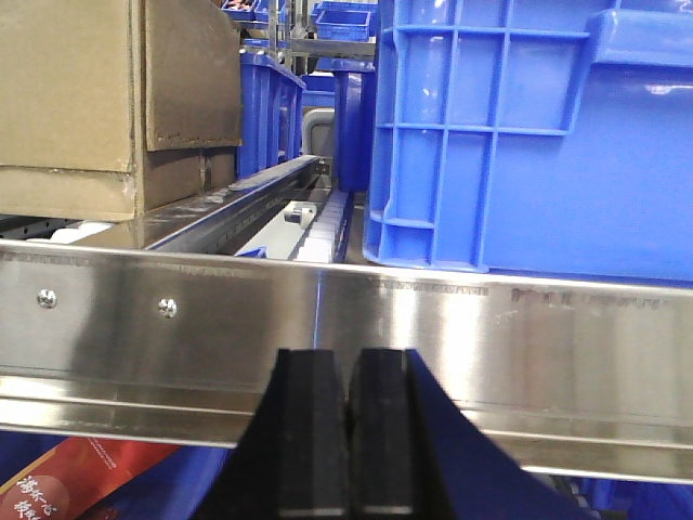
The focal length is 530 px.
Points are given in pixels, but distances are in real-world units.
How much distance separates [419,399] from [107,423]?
0.216 m

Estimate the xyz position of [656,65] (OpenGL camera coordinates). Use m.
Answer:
(0.148, 0.084, -0.261)

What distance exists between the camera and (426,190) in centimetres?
29.9

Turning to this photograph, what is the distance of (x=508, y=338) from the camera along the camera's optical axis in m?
0.253

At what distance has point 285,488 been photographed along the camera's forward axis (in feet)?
0.243

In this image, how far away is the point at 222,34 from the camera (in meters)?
0.600

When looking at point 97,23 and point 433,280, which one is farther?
point 97,23

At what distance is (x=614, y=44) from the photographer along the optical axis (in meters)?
0.255

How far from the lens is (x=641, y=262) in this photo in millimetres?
294

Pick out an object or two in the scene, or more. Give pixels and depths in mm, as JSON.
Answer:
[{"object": "blue plastic bin", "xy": [519, 131], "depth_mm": 281}, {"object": "box", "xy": [108, 86], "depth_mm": 402}]

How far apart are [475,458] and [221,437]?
0.689ft

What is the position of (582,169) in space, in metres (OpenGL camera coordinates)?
(0.125, 0.038, -0.289)

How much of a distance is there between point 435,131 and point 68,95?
0.280 m

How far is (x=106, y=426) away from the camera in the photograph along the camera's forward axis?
259 mm

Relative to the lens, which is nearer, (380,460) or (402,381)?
(380,460)

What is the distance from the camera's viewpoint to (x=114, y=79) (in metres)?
0.401

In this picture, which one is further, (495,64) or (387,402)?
(495,64)
